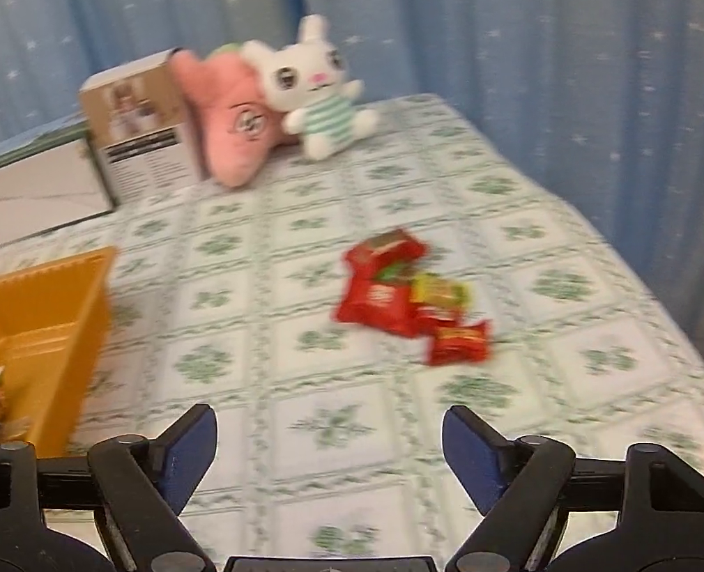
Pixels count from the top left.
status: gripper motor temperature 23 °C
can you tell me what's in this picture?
a gripper faces a table with a green and white patterned cloth, holding a small pile of mostly red wrapped packets, an orange-yellow tray, some boxes and two plush toys in front of a blue curtain.
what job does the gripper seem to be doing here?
picking up wrapped snacks or sweets
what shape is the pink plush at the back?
like a star
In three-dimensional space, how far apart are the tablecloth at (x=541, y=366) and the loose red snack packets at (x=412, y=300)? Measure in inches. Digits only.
4.5
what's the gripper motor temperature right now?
23 °c
